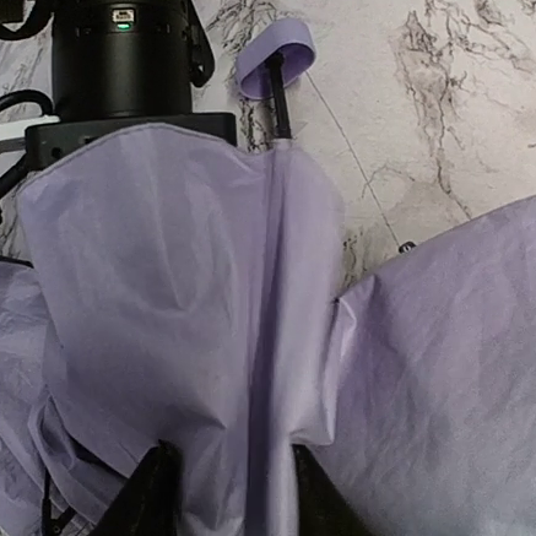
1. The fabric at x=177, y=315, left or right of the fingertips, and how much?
left: 0.5 in
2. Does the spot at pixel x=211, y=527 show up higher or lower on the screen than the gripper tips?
lower
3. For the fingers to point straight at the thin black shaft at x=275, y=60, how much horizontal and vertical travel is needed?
right: 1.1 in / up: 3.7 in
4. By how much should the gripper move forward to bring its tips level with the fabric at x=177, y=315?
0.8 in
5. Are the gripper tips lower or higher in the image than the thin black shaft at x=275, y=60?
lower
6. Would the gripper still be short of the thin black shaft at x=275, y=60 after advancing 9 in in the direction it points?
no
